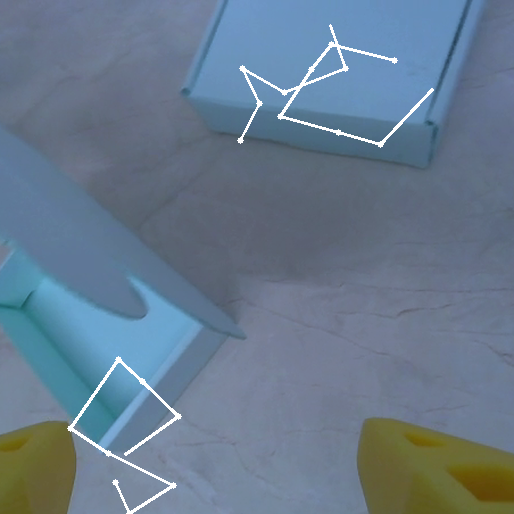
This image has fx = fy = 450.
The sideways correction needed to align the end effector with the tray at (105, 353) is 3 in to the left.
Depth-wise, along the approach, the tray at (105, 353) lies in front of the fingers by 7 in.
